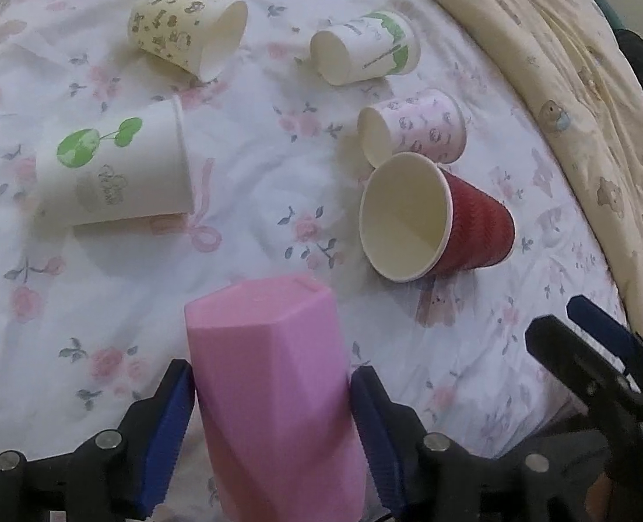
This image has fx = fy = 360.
Tell me which of point x=327, y=325 and point x=214, y=171 is more distant from the lens.
A: point x=327, y=325 B: point x=214, y=171
B
